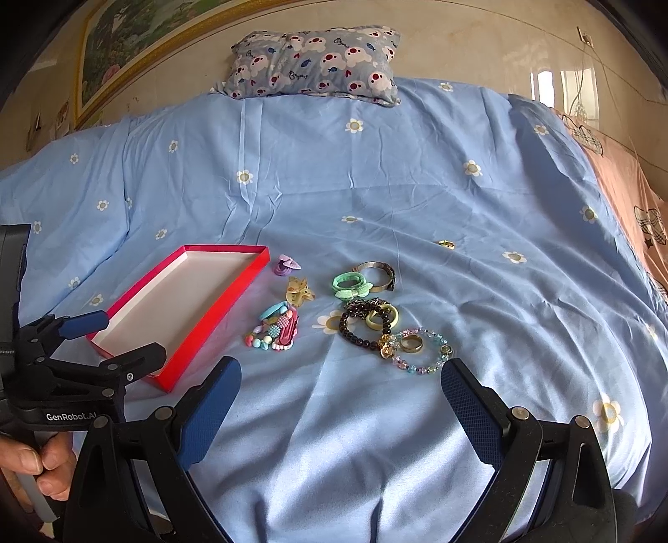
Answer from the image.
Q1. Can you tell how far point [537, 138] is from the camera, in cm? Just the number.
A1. 46.5

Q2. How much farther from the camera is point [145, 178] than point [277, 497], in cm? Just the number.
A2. 53.6

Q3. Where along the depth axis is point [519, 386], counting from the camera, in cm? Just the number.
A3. 17.7

